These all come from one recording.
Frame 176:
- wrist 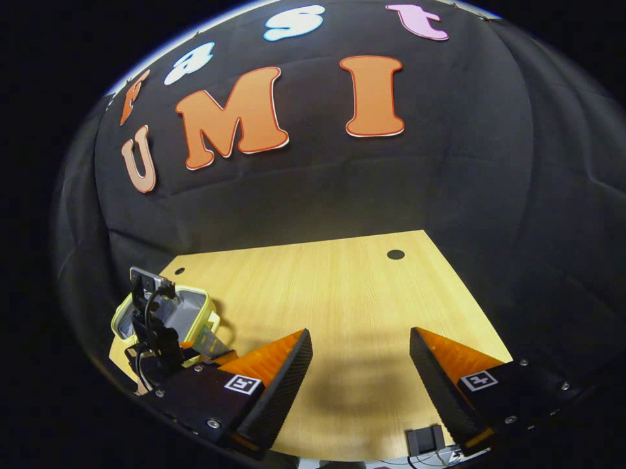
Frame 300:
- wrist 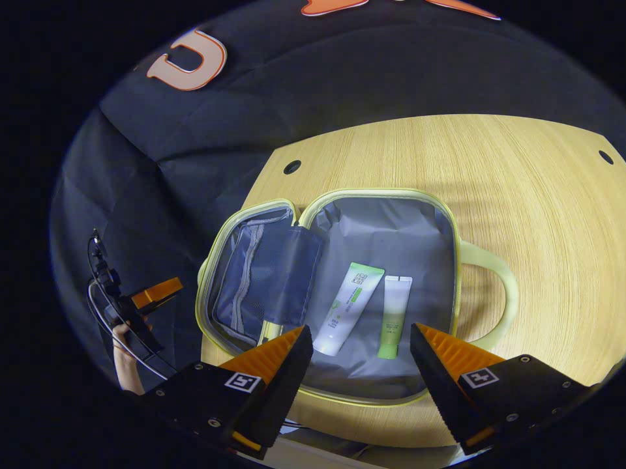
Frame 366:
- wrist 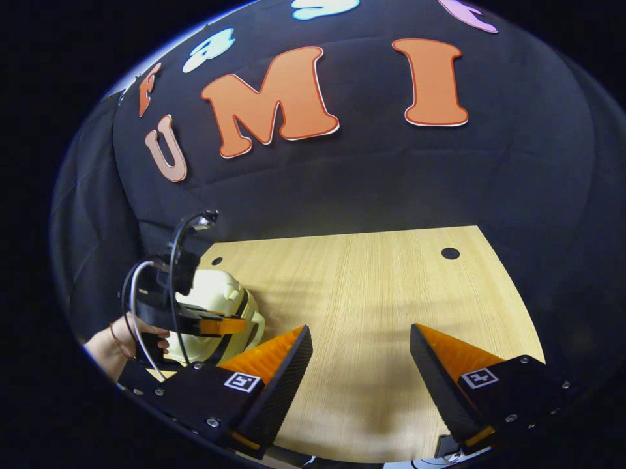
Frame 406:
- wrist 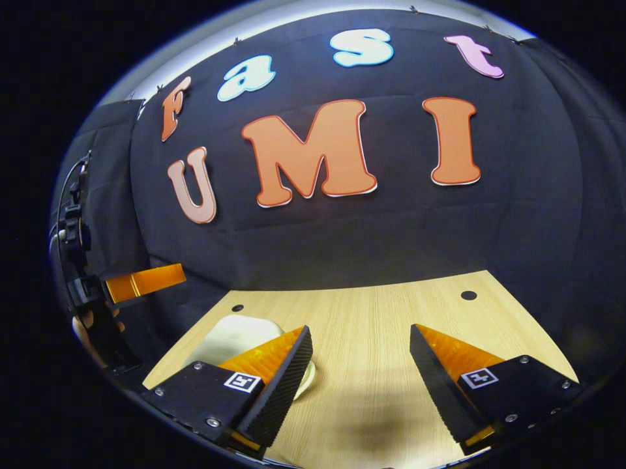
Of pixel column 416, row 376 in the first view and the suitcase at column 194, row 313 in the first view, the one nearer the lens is pixel column 416, row 376 in the first view.
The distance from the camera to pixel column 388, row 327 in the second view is 22.4 centimetres.
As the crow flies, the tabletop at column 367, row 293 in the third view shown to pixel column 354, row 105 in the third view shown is 49.4 centimetres.
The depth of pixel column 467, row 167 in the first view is 48.4 centimetres.
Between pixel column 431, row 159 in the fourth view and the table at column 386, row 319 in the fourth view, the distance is 51.1 centimetres.
